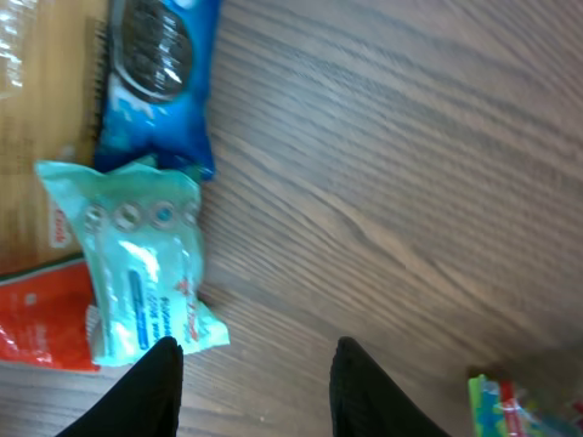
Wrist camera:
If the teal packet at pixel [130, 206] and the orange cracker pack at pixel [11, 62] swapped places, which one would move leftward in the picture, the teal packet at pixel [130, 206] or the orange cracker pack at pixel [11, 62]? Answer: the teal packet
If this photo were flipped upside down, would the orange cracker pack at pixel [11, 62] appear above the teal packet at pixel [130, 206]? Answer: no
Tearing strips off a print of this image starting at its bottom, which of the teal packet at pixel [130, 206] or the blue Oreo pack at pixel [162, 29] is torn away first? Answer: the teal packet
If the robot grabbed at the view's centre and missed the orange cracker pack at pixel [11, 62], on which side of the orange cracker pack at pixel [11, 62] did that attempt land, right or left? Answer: right
